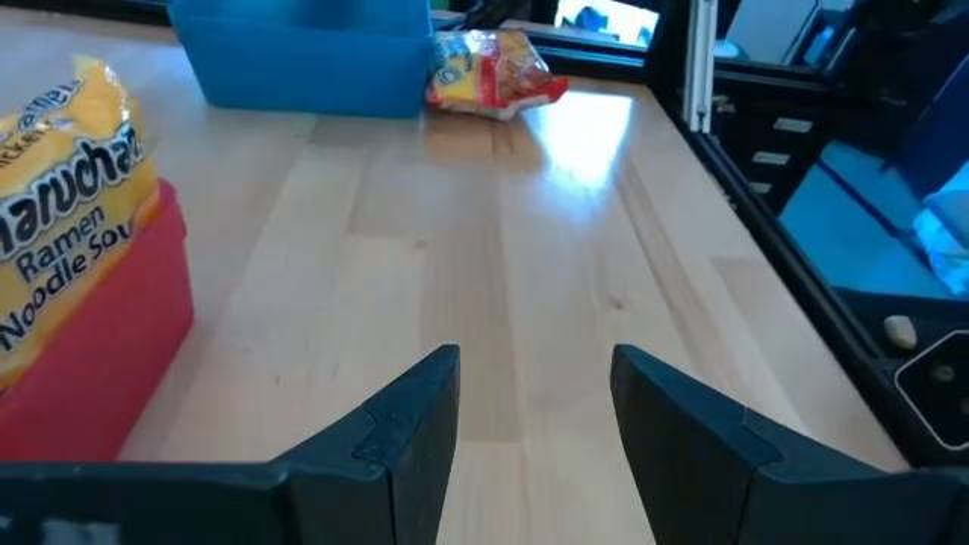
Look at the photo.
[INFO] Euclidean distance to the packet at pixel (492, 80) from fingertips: 354 millimeters.
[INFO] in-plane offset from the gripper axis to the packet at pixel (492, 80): Left: 8 millimeters, then up: 71 millimeters.
